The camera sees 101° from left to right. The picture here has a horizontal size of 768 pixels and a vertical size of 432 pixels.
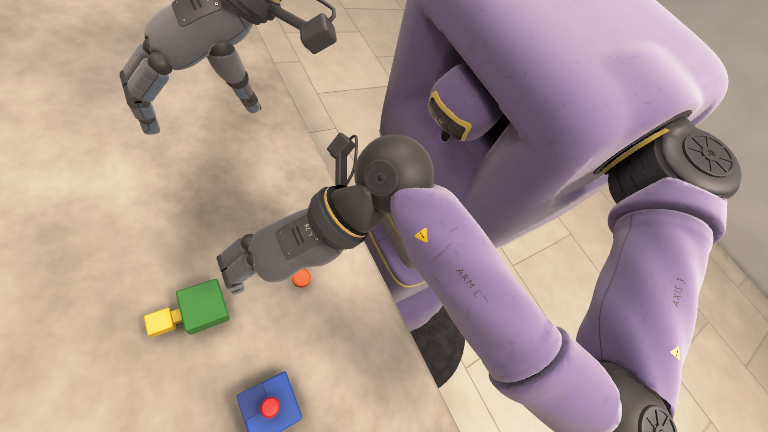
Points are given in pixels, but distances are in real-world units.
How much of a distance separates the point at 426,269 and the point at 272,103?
53.8 centimetres

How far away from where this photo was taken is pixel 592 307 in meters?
0.33

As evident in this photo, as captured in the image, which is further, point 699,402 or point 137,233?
point 699,402

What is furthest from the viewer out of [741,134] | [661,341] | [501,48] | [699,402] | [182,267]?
[741,134]

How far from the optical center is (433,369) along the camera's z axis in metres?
1.32

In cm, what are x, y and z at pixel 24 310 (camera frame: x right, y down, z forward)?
(-42.7, 11.2, 38.1)

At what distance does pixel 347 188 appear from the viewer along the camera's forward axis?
0.903 ft

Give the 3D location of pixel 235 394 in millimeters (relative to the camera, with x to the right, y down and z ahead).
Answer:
(-187, 224, 403)

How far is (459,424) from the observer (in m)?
1.26

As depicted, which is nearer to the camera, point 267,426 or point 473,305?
point 473,305

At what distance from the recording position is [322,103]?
6.140 ft

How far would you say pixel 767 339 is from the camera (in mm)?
2047

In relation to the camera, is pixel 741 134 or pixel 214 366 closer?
pixel 214 366

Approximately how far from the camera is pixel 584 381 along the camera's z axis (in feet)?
0.81

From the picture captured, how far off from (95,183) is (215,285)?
25.0cm

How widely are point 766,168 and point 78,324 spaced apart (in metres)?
3.36

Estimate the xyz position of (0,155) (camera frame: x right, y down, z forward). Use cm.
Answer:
(-54.3, -8.6, 45.4)

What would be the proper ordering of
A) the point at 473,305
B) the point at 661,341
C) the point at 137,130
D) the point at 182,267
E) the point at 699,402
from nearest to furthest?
1. the point at 473,305
2. the point at 661,341
3. the point at 182,267
4. the point at 137,130
5. the point at 699,402

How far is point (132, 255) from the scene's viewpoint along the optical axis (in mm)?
443

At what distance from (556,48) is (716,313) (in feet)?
8.63

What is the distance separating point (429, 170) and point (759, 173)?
3.08 metres

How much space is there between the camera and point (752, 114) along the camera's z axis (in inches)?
81.65

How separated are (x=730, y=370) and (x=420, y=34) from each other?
259.2 centimetres
